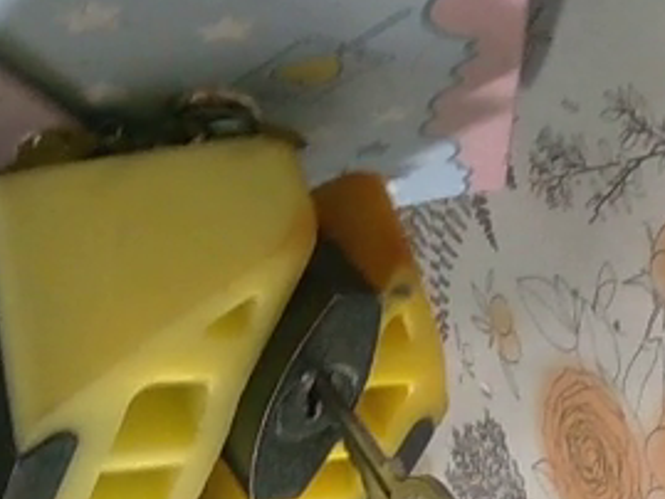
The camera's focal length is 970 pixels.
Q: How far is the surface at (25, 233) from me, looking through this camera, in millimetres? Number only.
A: 112
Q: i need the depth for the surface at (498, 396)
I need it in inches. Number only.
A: 9.6
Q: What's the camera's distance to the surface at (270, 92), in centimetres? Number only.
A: 11.6
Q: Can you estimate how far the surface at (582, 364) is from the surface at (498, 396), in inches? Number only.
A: 1.7
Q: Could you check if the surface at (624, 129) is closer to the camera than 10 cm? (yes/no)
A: No
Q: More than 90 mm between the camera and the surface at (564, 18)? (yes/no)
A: Yes
